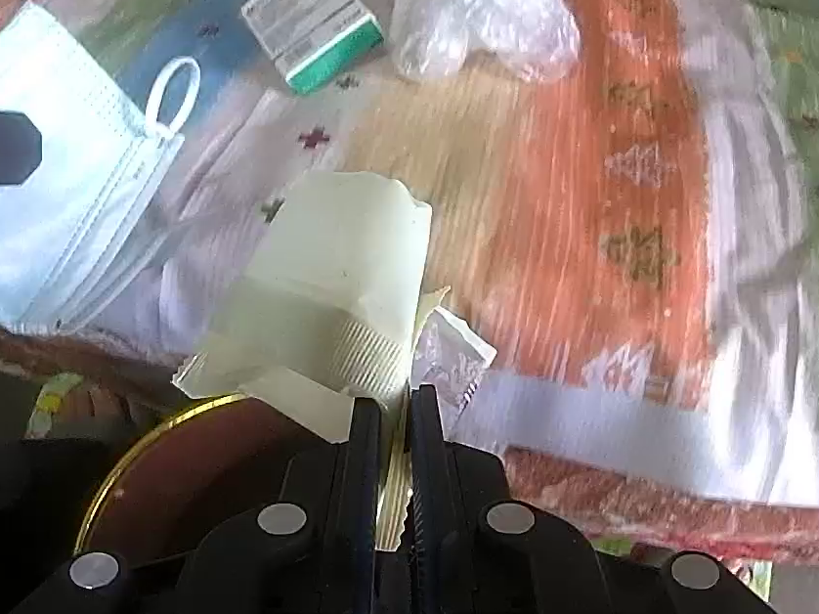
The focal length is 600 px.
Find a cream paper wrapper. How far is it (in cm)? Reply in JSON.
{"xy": [317, 322], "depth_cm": 12.4}
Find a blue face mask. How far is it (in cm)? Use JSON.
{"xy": [45, 251], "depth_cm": 14.0}
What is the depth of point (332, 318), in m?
0.123
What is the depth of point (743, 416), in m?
0.254
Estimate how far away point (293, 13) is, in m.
0.393
